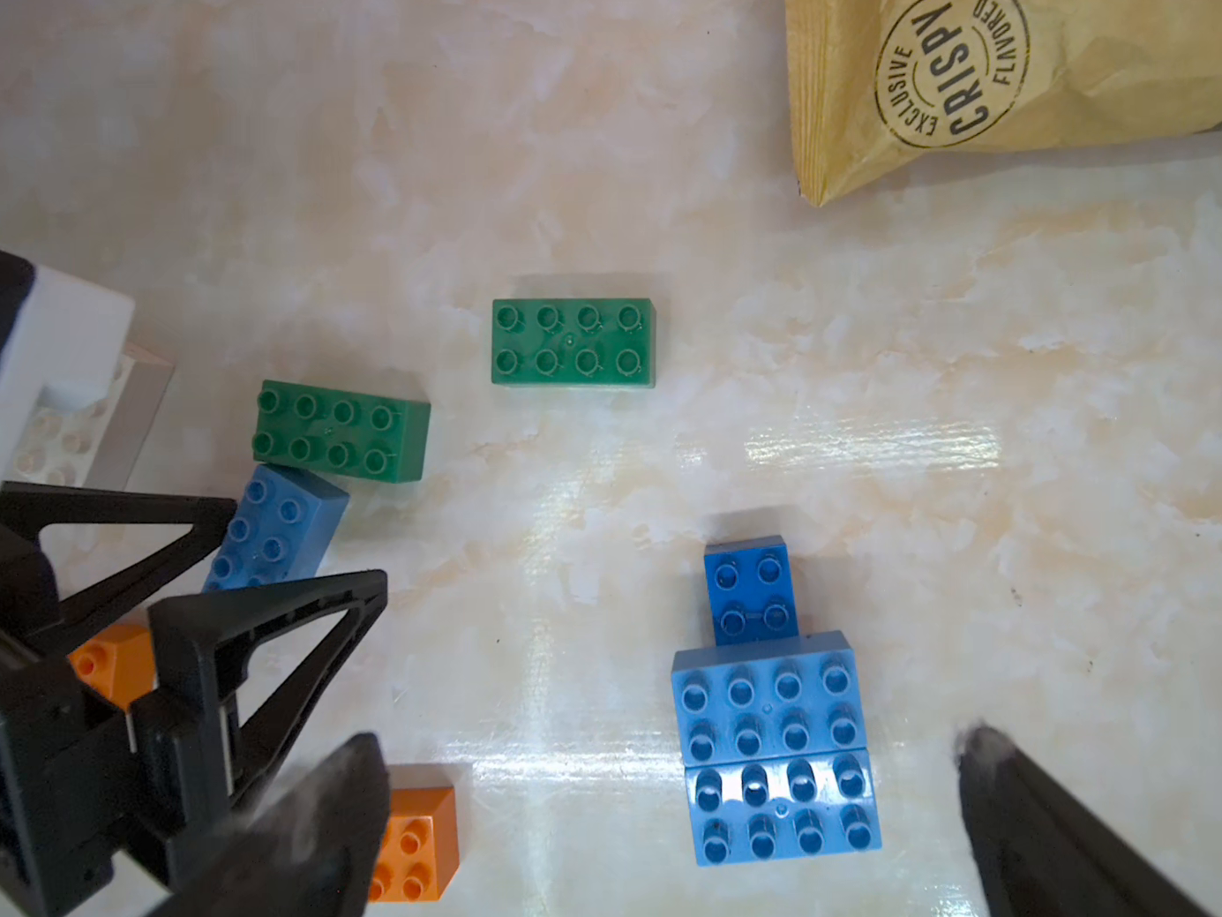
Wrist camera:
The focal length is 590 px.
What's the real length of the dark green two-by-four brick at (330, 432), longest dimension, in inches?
2.6 in
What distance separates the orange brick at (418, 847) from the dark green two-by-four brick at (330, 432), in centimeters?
15.7 cm
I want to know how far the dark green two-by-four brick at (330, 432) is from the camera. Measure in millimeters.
240 mm
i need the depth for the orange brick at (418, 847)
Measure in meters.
0.231 m
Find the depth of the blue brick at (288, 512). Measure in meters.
0.230 m
